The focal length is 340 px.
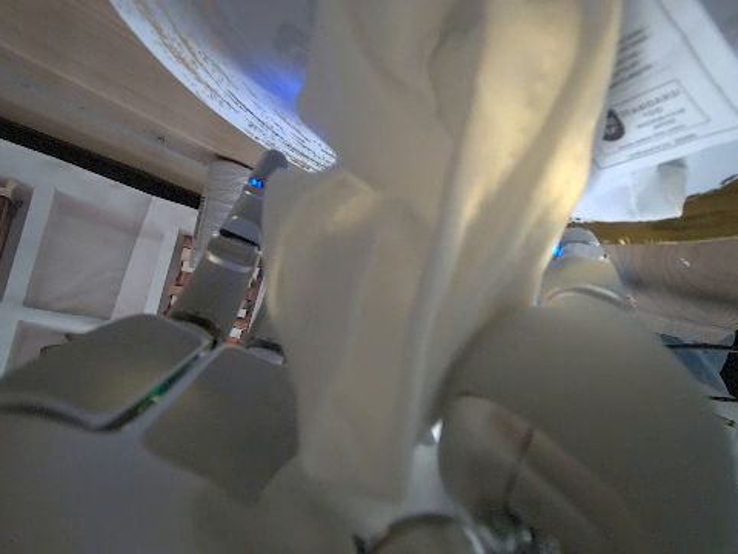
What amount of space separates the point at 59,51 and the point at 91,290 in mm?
381

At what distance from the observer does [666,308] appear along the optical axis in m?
0.420

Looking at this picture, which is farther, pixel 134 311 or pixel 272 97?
pixel 134 311

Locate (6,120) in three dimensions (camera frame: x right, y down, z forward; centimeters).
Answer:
(-42.5, -16.9, 42.9)

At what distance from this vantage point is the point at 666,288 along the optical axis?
33.2 cm

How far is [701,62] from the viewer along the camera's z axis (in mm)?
76

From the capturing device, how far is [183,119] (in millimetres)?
256

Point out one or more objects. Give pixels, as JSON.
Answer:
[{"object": "white cloth", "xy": [437, 231]}]

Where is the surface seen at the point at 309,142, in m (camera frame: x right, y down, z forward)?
(-0.035, -0.074, 0.208)

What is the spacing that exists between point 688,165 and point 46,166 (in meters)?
0.619

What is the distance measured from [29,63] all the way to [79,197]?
0.933 ft

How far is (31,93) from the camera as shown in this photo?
0.300m

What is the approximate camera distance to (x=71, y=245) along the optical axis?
477 millimetres

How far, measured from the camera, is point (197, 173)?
1.386 feet

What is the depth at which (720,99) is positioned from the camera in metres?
0.078

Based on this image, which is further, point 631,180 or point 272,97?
point 272,97

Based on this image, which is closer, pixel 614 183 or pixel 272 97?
pixel 614 183

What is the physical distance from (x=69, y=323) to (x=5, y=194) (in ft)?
0.530
